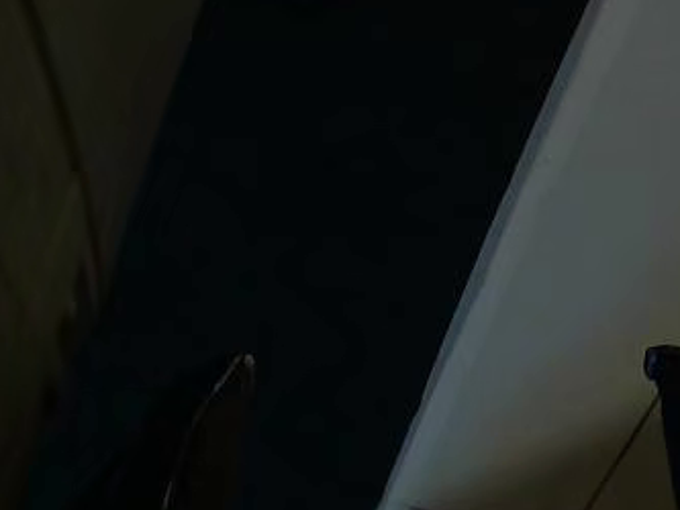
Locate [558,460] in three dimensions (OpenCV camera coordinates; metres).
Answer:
(0.224, 0.210, 0.834)

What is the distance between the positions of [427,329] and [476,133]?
0.194 meters

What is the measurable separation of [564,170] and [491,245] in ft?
0.304

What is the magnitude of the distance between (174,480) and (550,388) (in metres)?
0.762

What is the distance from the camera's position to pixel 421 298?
2.499ft

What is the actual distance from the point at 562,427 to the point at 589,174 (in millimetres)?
269

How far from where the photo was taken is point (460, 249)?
73.9cm

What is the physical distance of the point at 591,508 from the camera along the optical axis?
0.858 meters

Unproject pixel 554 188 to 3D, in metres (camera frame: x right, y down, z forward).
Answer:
(0.187, -0.058, 0.712)

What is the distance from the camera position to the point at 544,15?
0.645 metres

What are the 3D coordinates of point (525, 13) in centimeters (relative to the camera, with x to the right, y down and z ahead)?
(14.7, -19.0, 64.5)

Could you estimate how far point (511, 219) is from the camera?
725mm

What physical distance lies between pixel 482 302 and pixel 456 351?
0.188 feet

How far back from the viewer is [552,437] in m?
0.824

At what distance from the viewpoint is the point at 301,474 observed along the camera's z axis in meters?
0.848

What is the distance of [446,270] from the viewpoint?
0.747 meters

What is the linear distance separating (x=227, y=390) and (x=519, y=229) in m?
0.658

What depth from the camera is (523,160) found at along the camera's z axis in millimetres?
700
